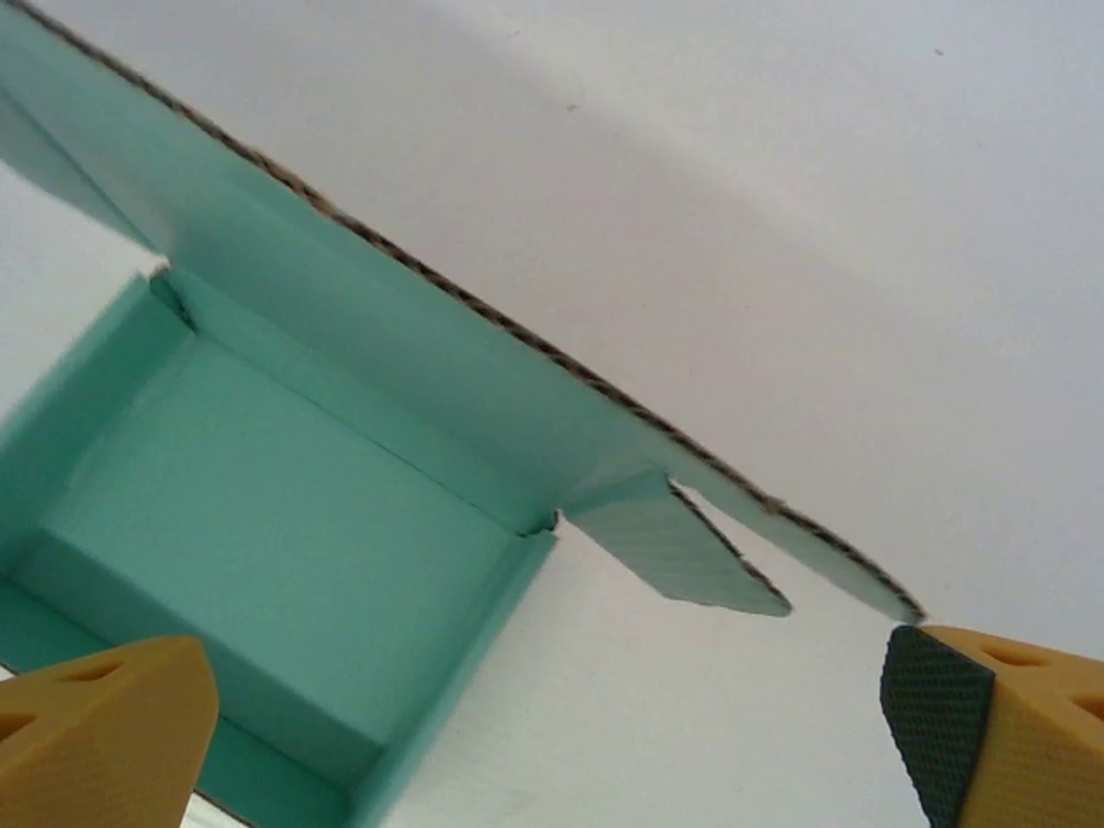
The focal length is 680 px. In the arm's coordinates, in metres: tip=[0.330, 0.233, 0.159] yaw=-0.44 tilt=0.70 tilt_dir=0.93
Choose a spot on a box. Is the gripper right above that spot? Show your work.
Box: pixel (301, 457)
Going straight down, the gripper lands at: (496, 610)
Error right in the picture ~ -0.067 m
Error up in the picture ~ 0.051 m
Picture right, in the arm's axes = (cos(yaw), sin(yaw)) = (cos(-0.44), sin(-0.44)) = (0.905, -0.426)
Picture up, in the arm's axes = (-sin(yaw), cos(yaw)) = (0.426, 0.905)
Move = error right * picture right + error up * picture up = -0.067 * (0.905, -0.426) + 0.051 * (0.426, 0.905) = (-0.039, 0.075) m
New position = tip + move = (0.330, 0.233) + (-0.039, 0.075) = (0.291, 0.308) m
Distance to move = sqrt((-0.039)**2 + 0.075**2) = 0.085 m
Lined up (within 0.02 m)? 0.085 >= 0.02, so no
